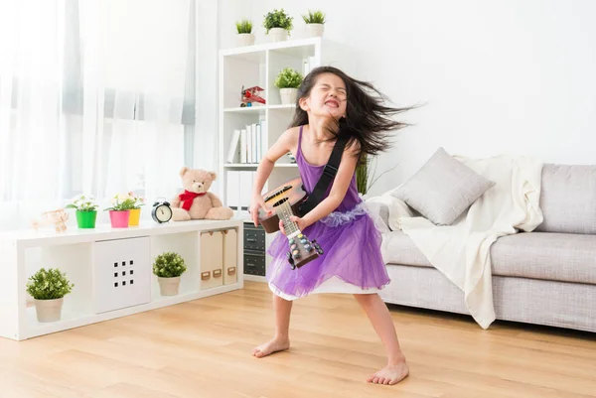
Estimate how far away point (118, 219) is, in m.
3.111
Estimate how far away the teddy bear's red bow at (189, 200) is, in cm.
360.4
